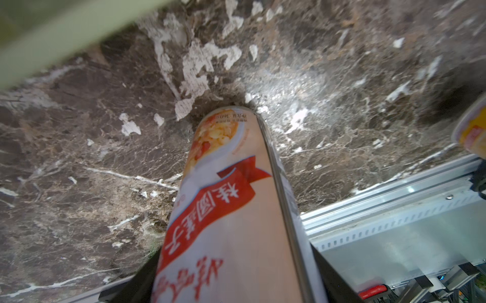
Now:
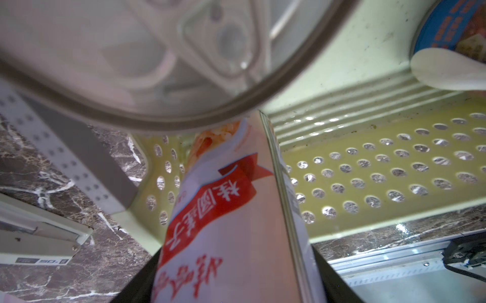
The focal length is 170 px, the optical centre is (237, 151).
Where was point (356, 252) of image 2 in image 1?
[355, 191]
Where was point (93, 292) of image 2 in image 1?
[32, 284]
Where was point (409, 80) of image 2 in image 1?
out of view
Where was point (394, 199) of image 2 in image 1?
out of view
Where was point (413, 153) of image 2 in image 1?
out of view
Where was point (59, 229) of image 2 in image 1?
out of view
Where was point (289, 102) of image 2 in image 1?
out of view
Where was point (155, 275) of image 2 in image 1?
on the gripper
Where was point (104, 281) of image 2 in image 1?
[37, 269]
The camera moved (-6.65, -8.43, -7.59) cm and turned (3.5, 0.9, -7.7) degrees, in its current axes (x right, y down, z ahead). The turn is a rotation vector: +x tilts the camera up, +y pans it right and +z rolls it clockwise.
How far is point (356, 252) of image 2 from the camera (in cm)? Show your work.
In image 1: (355, 191)
Lens distortion: small, but non-square pixels can throw off triangulation
Depth: about 30.2 cm
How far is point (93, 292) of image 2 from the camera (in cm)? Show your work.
In image 1: (32, 284)
Lens distortion: small, but non-square pixels can throw off triangulation
Depth: about 31.1 cm
